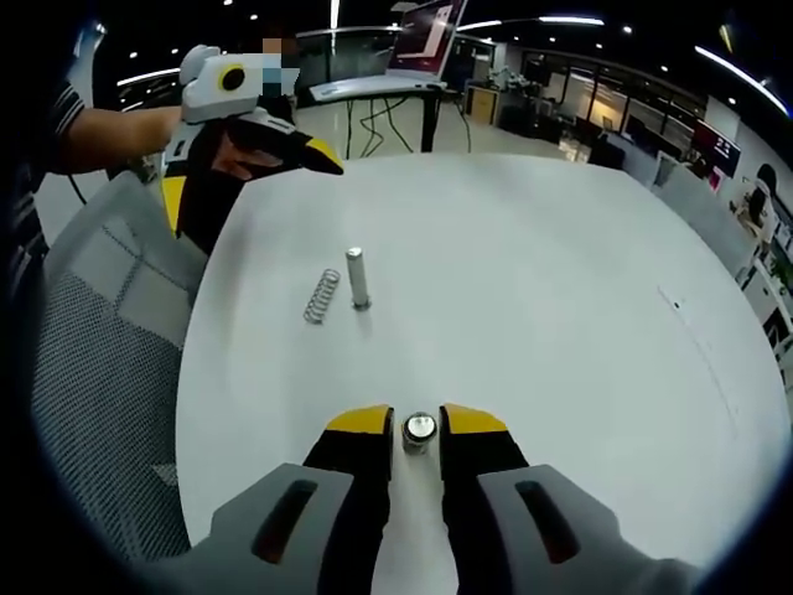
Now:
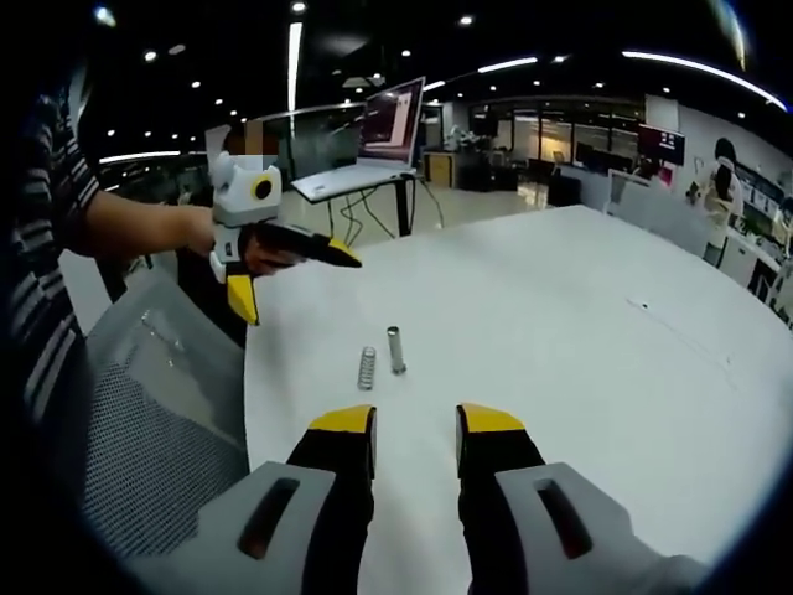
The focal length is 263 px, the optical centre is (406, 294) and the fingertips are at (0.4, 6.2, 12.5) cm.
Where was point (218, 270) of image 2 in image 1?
[162, 172]
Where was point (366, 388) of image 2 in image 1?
[315, 321]
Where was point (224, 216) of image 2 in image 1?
[187, 112]
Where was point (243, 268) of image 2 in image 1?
[187, 169]
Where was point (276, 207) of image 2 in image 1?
[250, 101]
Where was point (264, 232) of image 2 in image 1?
[236, 129]
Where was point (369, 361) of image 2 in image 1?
[329, 287]
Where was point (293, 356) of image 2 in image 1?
[250, 270]
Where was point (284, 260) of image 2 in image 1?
[261, 163]
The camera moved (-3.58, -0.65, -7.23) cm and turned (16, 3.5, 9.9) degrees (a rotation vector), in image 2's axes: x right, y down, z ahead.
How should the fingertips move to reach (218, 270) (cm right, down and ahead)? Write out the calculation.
Same point in image 1: (162, 172)
Lens distortion: too large to triangulate
Estimated depth ≈ 20.3 cm
Right of the camera ≈ -17.9 cm
Down from the camera ≈ -2.2 cm
From the fingertips = (right, down, depth) − fingertips = (-17.9, -2.2, 20.3) − (0.4, 6.2, 12.5) = (-18.3, -8.4, 7.8) cm
Between the fingers? no
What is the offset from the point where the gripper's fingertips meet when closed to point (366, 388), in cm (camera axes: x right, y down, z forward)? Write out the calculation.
Same point in image 1: (315, 321)
Lens distortion: small
Corrected for the turn = (315, 321) rotated by (-16, -3.5, -9.9) degrees = (302, 420)
Disparity in x = 302 − 366 = -64 px
Pixels from centre = 302 − 406 = -104 px
Depth = (focal length × move right − pixels from centre × move ahead) / disparity = (263 × (-3.58) − (-104) × (-7.23)) / (-64) = (-941.54 − 751.92) / (-64) = -1693.46 / (-64) = 26.5 cm
Right of the camera ≈ -4.3 cm
Down from the camera ≈ 10.0 cm
From the fingertips = (right, down, depth) − fingertips = (-4.3, 10.0, 26.5) − (0.4, 6.2, 12.5) = (-4.7, 3.8, 14.0) cm
Between the fingers? no
